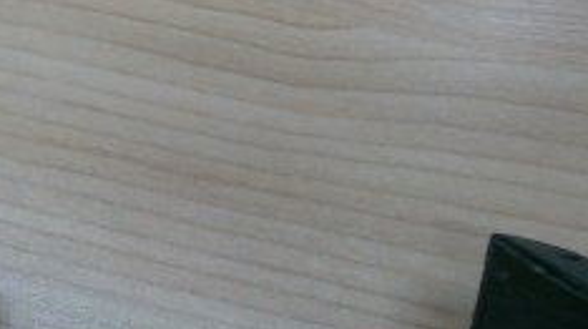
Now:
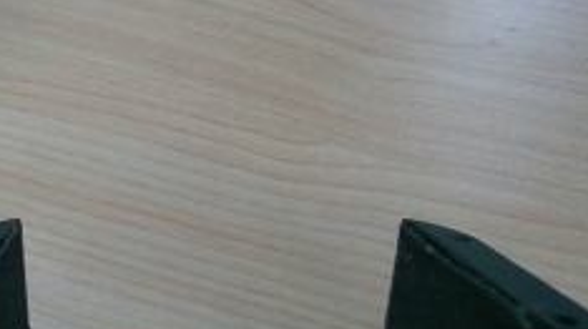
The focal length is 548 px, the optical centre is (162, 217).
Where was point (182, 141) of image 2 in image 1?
[149, 37]
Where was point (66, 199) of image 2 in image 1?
out of view
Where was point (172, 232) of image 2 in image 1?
[137, 179]
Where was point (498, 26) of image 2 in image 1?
out of view
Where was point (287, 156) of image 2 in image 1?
[306, 50]
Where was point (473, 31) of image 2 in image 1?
out of view
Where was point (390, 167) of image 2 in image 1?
[459, 56]
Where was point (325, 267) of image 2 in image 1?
[368, 220]
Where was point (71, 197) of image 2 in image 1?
out of view
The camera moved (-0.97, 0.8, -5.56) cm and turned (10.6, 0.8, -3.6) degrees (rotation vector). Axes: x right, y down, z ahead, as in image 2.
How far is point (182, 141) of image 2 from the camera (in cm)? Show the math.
Match in image 1: (149, 37)
Lens distortion: small
Corrected for the turn = (149, 37) rotated by (-10.6, -0.8, 3.6) degrees = (150, 143)
Shift in x = 150 - 182 = -32 px
Pixels from centre = 150 - 162 = -12 px
Depth = (focal length * move right - pixels from centre * move ahead) / shift = (548 * (-0.97) - (-12) * (-5.56)) / (-32) = (-531.56 - 66.72) / (-32) = -598.28 / (-32) = 18.7 cm
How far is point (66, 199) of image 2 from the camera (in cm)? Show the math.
Match in image 1: out of view, so can't triangulate
Estimated depth: about 17.3 cm
